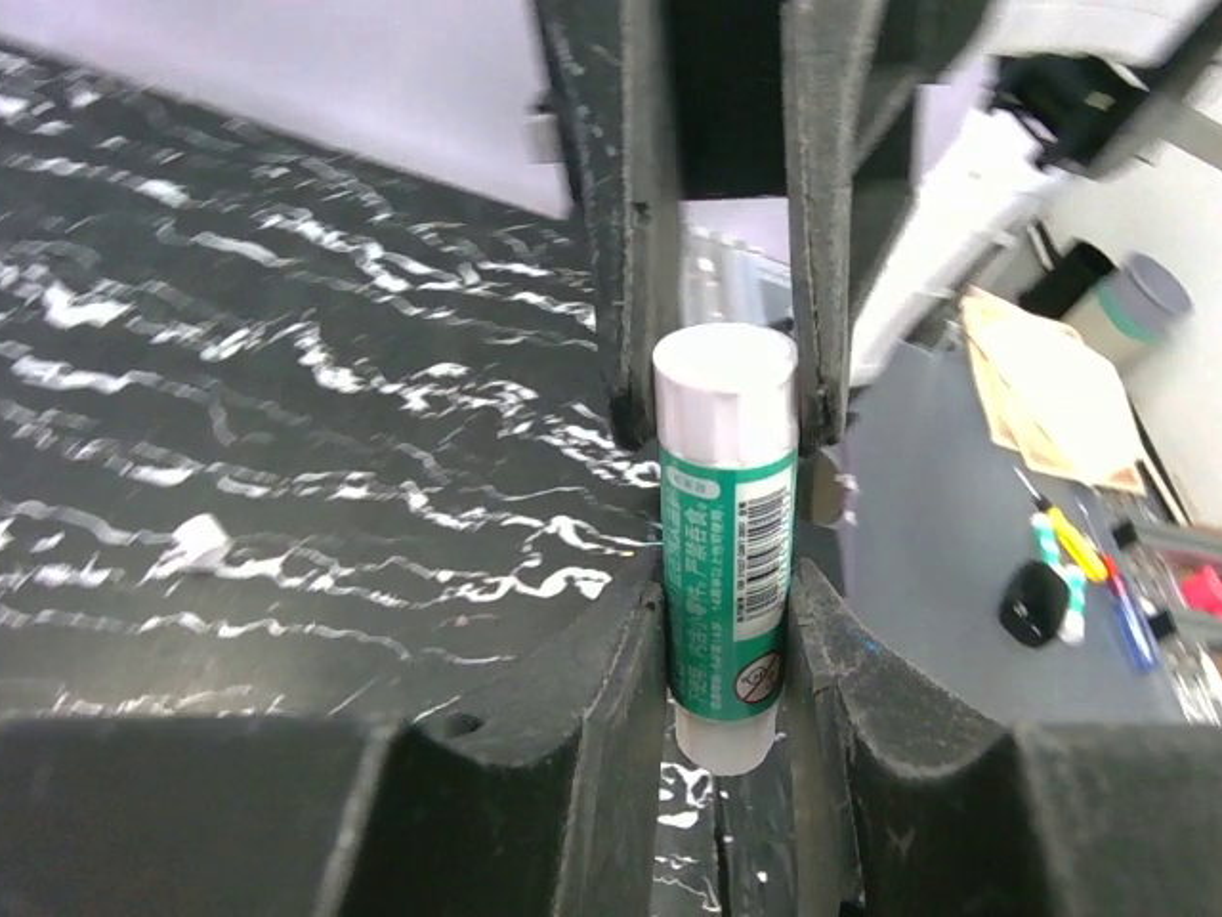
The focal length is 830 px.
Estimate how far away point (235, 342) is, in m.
0.543
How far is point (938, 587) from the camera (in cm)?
72.1
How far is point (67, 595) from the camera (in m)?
0.417
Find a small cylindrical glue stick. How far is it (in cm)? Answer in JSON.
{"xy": [726, 362], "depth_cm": 10.5}
